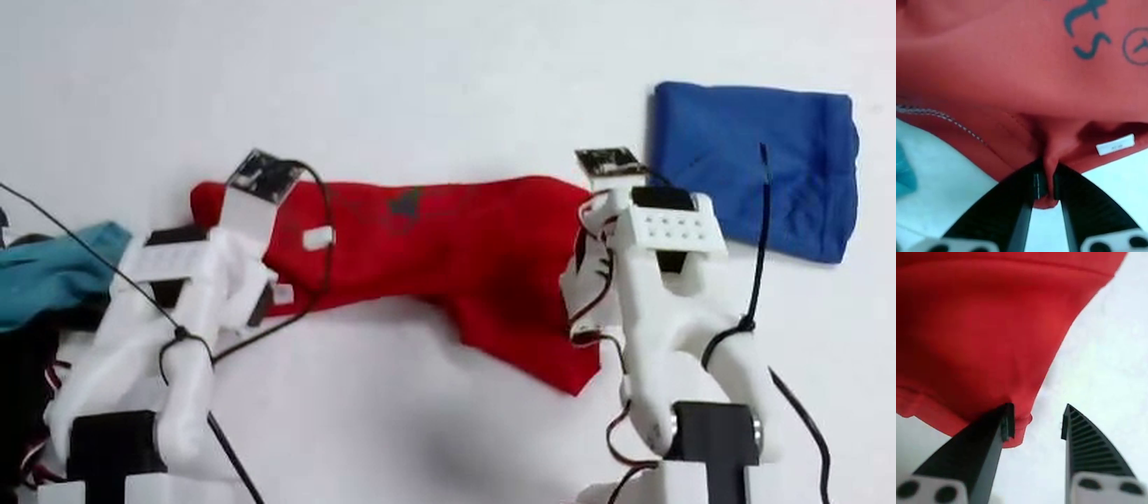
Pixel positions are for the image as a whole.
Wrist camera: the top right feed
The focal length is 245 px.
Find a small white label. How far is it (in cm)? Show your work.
Pixel: (1114, 145)
Edges: (1097, 151), (1134, 139)
Size in the image = √((1134 − 1097)² + (151 − 139)²) = 39 px
Real size ≈ 1.9 cm
Depth = focal length × real size ÷ size in the image = 245 × 1.9 ÷ 39 = 11.9 cm
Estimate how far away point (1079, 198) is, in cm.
9.7
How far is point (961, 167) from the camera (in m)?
0.123
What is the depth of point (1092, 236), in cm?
7.8
